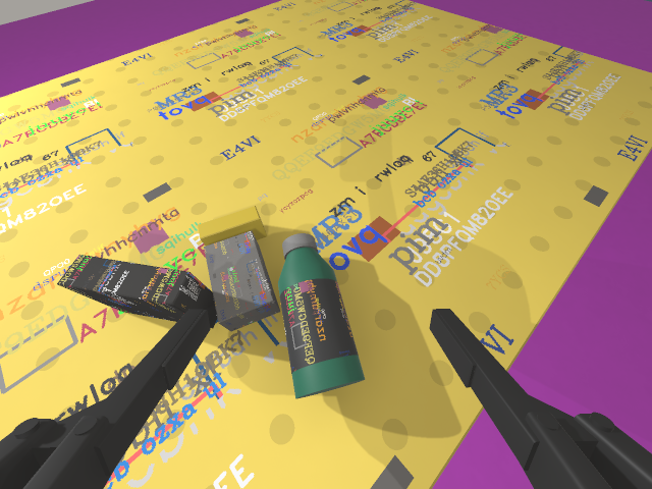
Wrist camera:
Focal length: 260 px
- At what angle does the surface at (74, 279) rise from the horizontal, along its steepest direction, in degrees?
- 0°
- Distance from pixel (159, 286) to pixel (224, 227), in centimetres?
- 8 cm
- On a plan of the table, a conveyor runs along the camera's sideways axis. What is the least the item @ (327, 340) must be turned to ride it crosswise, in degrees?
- 11°
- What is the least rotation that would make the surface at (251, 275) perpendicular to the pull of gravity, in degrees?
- 0°
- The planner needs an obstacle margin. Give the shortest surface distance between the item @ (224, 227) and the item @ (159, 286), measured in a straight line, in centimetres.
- 4 cm
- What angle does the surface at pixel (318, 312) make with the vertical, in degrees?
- 83°
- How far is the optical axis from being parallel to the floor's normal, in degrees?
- 31°
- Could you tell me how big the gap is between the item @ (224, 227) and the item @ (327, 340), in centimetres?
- 3 cm
